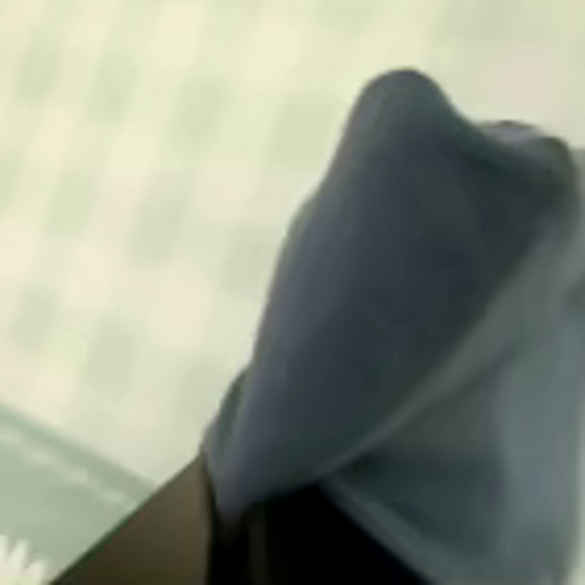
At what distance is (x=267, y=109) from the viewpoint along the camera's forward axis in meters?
0.550

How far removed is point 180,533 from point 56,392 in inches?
19.16

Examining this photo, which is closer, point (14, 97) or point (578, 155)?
point (578, 155)

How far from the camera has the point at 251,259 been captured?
54.6 cm

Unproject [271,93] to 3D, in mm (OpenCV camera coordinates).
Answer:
(-12, -115, 549)

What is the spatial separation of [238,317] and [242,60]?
153mm

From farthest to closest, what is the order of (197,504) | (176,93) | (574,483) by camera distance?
(176,93), (574,483), (197,504)

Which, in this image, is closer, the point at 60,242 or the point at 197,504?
the point at 197,504

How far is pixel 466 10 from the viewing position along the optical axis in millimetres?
491

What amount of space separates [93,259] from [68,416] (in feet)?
0.339

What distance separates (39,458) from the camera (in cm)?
61.6

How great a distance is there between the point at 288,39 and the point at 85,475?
0.295 m

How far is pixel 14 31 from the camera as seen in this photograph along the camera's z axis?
2.225ft

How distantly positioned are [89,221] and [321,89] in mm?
183

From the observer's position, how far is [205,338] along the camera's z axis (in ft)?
1.826

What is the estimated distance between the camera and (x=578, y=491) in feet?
1.425

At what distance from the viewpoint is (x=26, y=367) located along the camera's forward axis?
63.2cm

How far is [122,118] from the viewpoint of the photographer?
0.610 meters

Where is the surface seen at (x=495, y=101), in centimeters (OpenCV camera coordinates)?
(10.0, -9.4, 47.8)

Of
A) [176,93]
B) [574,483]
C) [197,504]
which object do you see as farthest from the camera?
[176,93]

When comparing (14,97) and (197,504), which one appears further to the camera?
(14,97)

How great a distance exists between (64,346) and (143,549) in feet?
1.614

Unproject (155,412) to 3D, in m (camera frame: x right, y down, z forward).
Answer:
(-0.082, 0.073, 0.568)
